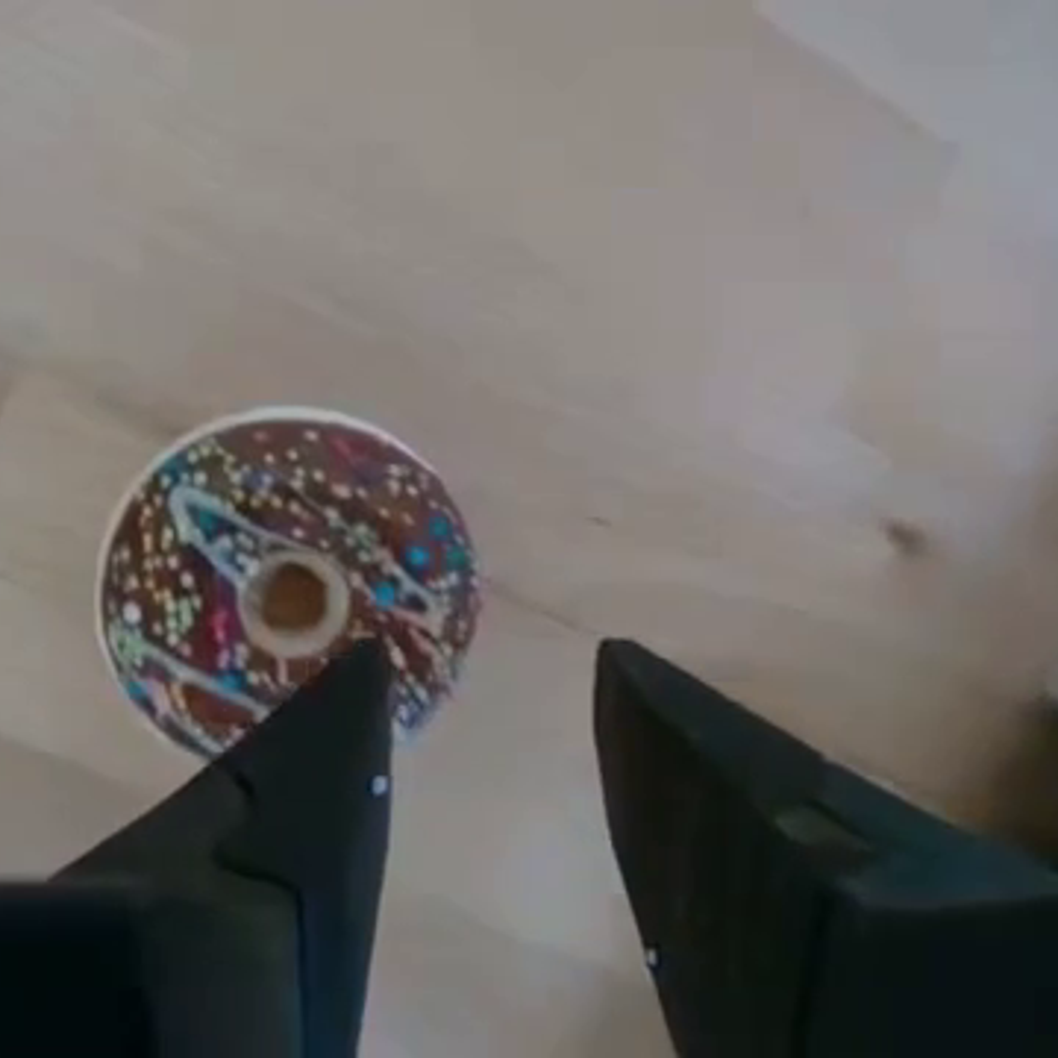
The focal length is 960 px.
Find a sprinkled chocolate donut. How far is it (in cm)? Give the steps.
Pixel: (289, 553)
Opposite edges: (101, 594), (475, 560)
Apparent span = √((475 − 101)² + (594 − 560)²) = 376 px
Real span ≈ 5.0 cm
Distance = focal length × real span ÷ apparent span = 960 × 5.0 ÷ 376 = 12.8 cm
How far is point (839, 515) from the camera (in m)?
0.16
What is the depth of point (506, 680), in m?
0.15
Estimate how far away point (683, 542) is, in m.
0.16
